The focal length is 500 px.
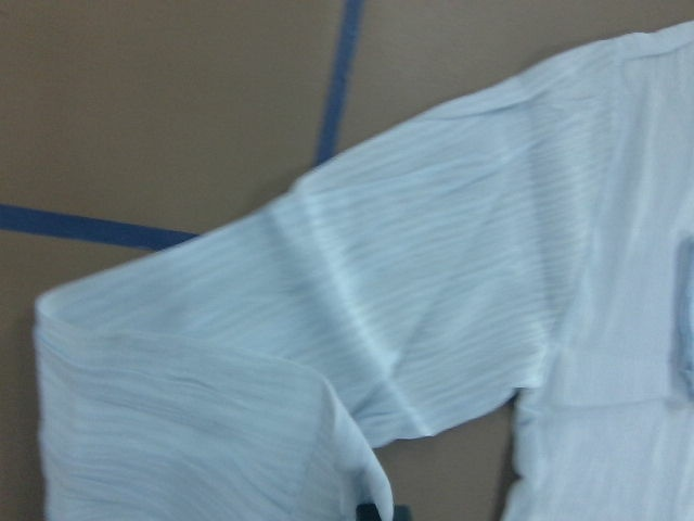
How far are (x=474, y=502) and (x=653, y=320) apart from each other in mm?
163

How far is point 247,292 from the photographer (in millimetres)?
225

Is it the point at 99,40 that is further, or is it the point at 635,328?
the point at 635,328

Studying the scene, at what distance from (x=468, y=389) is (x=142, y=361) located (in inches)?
6.39

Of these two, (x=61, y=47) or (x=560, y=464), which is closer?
(x=61, y=47)

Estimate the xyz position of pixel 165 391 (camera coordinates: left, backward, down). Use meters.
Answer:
(0.075, -0.209, 0.053)

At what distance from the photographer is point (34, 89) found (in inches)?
7.82

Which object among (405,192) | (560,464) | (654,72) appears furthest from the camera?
(654,72)

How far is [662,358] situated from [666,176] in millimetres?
119

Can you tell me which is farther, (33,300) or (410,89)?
(410,89)

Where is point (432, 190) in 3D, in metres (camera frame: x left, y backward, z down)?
(-0.044, -0.261, -0.038)

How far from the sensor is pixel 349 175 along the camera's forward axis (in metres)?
0.24

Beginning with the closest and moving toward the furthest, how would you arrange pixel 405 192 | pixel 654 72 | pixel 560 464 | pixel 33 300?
pixel 33 300
pixel 405 192
pixel 560 464
pixel 654 72

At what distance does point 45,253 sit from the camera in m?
0.20

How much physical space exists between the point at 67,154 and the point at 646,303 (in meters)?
0.33

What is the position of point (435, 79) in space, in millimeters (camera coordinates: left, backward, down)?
(-46, -265, -96)

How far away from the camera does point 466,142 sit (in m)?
0.27

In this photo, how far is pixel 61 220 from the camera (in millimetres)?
202

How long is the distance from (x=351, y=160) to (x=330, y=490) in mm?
147

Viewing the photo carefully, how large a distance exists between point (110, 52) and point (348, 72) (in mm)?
106

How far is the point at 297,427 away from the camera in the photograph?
21.5 centimetres

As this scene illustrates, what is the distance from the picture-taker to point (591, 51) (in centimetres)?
30.4

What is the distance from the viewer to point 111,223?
0.685ft
